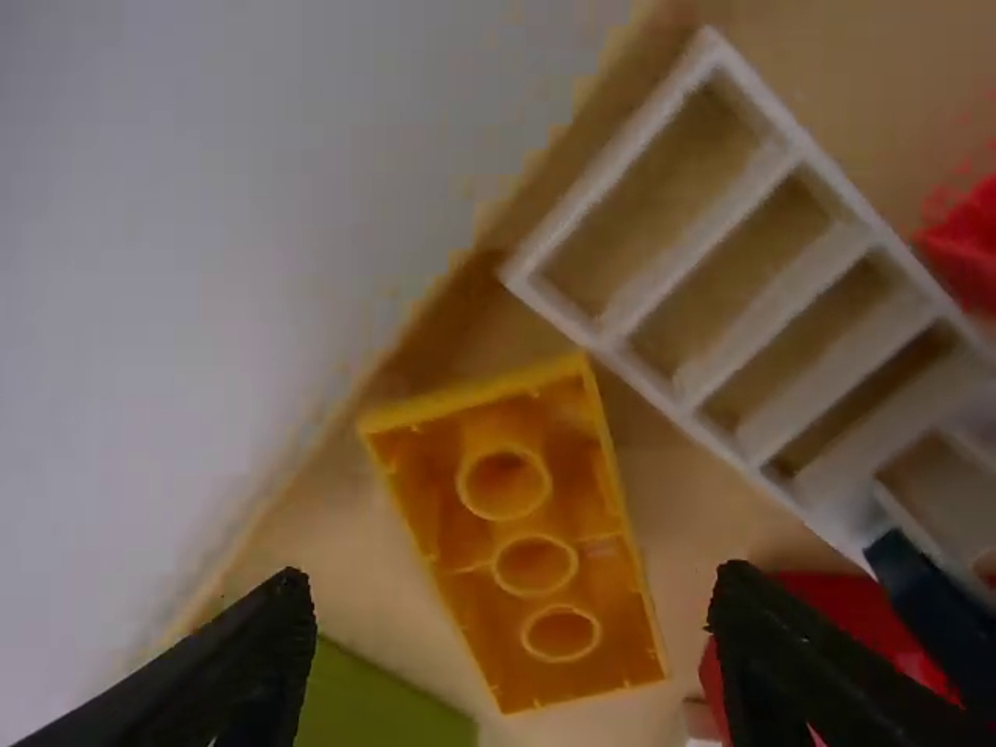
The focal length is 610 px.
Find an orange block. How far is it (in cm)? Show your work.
Pixel: (548, 537)
Opposite edges: (429, 570), (624, 516)
Size in the image = √((624 - 429)² + (570 - 516)²) = 202 px
Real size ≈ 3.2 cm
Distance from the camera = focal length · real size / size in the image = 610 · 3.2 / 202 = 9.7 cm
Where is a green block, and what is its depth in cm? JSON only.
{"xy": [375, 702], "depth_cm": 13.5}
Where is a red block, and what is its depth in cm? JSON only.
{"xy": [866, 612], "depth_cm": 12.4}
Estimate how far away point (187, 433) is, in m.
0.110
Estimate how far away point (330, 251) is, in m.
0.096
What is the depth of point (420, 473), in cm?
9.8
